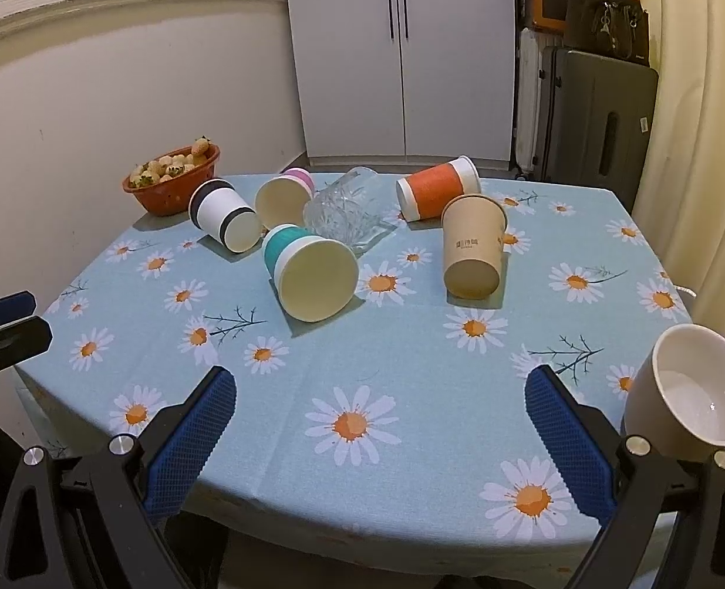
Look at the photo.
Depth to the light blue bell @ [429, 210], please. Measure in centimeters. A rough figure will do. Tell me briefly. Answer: I'd need a view that shows the light blue bell, and this one doesn't.
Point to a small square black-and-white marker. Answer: I don't see the small square black-and-white marker anywhere in the frame.
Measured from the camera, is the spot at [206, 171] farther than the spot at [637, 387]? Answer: yes
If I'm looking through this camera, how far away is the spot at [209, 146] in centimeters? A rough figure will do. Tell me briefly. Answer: The distance between the lens and the spot at [209, 146] is 58 cm.
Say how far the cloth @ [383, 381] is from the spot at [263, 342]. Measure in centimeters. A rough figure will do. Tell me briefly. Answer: The direct distance between the cloth @ [383, 381] and the spot at [263, 342] works out to 11 cm.
